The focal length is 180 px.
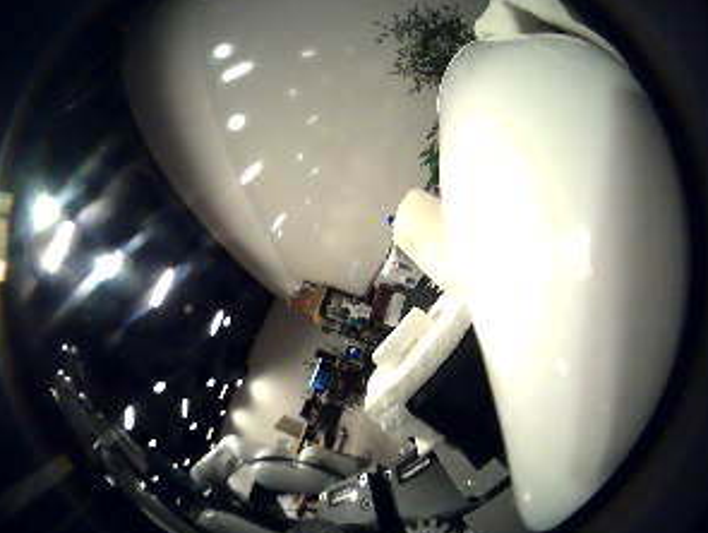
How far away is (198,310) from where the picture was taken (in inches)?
126.88

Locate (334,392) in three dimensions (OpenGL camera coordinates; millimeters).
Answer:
(-526, -3377, -4299)

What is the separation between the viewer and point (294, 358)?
542.0 cm

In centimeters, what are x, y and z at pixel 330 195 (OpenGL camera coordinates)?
(-14.9, 43.2, -106.2)

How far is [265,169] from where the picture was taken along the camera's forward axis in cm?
101.5

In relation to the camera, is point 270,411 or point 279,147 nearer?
point 279,147

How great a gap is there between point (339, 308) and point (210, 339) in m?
4.24

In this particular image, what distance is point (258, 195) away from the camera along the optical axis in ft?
4.11

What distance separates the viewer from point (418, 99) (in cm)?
45.6

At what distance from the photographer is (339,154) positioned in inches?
31.32

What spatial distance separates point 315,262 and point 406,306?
1235 mm

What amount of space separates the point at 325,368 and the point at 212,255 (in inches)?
158.47

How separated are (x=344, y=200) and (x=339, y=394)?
4.85 meters

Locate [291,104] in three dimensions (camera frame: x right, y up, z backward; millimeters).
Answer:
(-289, 728, -612)

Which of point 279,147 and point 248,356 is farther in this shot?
point 248,356

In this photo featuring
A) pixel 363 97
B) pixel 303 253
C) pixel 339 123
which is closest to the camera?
pixel 363 97

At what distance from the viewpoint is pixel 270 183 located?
3.654 feet

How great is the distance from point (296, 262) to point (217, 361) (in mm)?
4508

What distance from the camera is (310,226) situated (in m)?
1.40

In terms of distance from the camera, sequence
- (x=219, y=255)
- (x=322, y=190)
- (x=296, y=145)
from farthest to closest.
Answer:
1. (x=219, y=255)
2. (x=322, y=190)
3. (x=296, y=145)

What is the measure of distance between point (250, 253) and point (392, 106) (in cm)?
336.7

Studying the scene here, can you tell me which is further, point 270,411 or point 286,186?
point 270,411

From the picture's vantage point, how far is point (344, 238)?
140.2 centimetres
